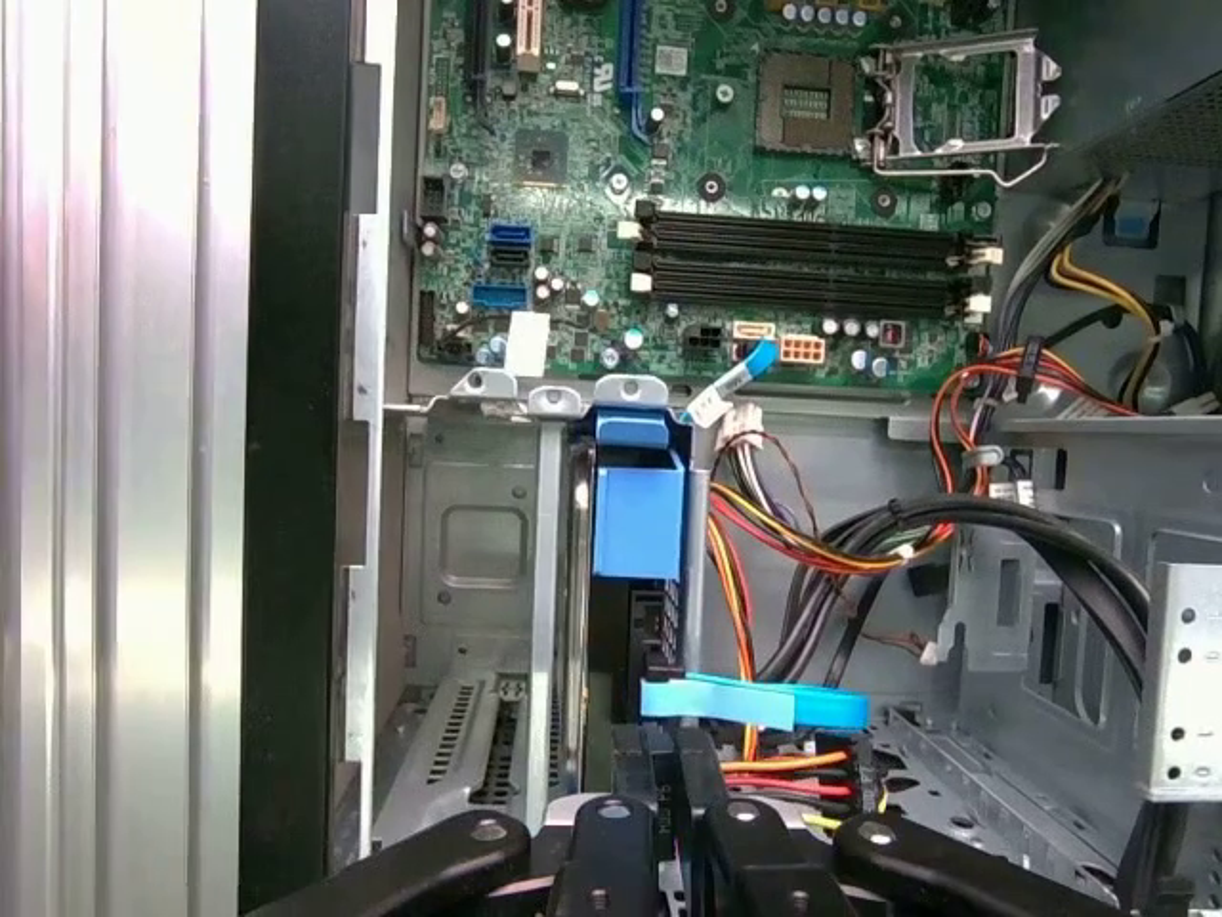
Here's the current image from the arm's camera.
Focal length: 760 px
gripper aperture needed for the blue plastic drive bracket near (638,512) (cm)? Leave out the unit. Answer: 2.1
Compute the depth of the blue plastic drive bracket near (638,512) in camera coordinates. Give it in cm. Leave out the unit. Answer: 18.0
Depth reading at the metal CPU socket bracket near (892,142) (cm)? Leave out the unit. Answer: 31.5
